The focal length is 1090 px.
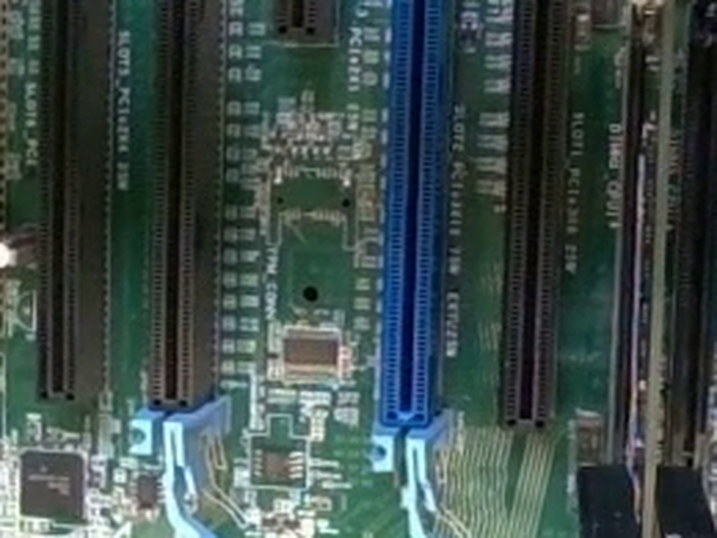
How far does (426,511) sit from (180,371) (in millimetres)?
49

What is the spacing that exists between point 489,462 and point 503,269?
0.04 meters

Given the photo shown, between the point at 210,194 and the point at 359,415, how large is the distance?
0.05 metres

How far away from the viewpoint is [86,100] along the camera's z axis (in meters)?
0.20

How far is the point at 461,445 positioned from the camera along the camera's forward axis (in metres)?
0.20

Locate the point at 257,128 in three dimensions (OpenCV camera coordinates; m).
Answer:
(-0.017, -0.025, 0.198)

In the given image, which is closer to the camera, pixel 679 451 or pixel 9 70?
pixel 679 451

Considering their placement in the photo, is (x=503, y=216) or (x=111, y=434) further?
(x=111, y=434)

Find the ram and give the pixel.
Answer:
(654, 401)

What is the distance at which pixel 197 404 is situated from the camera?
0.20 metres

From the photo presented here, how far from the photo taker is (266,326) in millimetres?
202

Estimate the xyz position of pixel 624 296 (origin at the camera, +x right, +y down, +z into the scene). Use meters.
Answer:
(0.046, 0.005, 0.184)

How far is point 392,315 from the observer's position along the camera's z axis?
0.19 m

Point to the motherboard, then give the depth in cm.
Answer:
(312, 266), 19.8 cm

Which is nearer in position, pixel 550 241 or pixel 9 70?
pixel 550 241

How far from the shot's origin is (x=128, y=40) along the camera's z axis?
0.20 meters

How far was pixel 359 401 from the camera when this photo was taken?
199mm

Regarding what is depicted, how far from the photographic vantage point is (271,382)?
0.20 meters

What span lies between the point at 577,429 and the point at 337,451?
0.04 m
